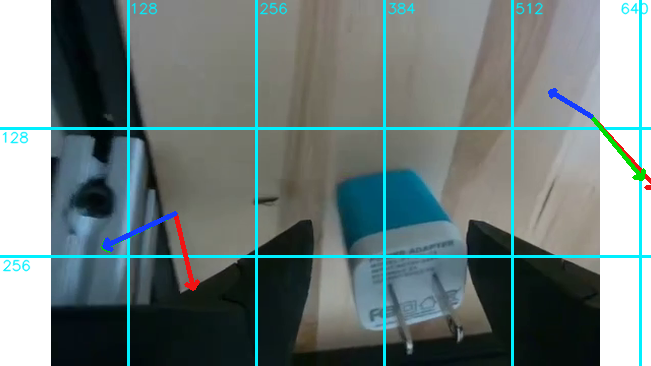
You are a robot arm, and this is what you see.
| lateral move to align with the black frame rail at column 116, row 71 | 74 mm to the left |
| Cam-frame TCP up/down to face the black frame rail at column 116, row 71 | up |
